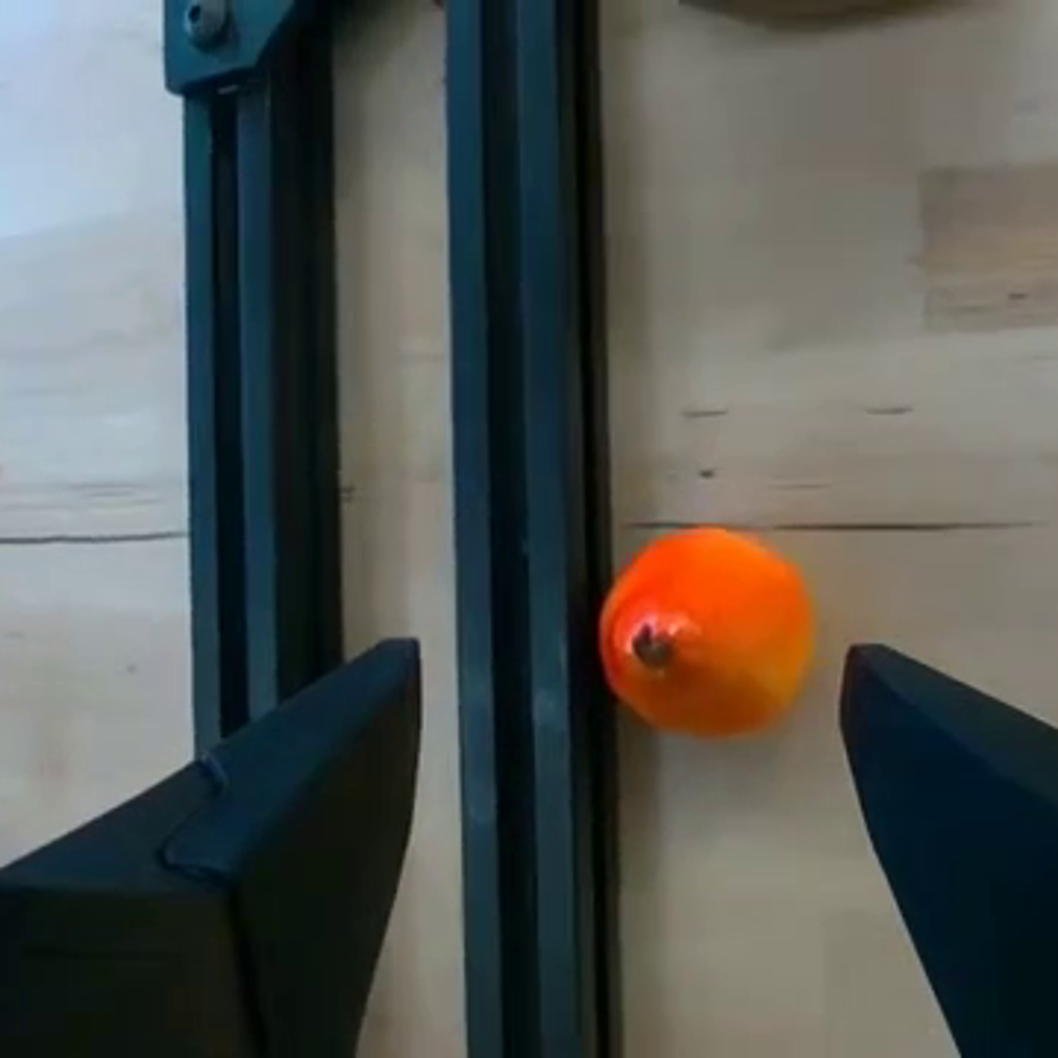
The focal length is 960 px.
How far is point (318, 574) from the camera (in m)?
0.179
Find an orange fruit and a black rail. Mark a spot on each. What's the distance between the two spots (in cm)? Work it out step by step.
Orange fruit: at (706, 630), depth ~ 13.0 cm
Black rail: at (515, 442), depth ~ 15.5 cm
Gap in the image plane ~ 3.9 cm
Depth gap = 15.5 - 13.0 = 2.5 cm
Distance = sqrt(gap in the image plane**2 + depth gap**2) = sqrt(3.9**2 + 2.5**2) = 4.6 cm
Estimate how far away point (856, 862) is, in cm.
14.7
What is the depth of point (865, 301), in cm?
14.6
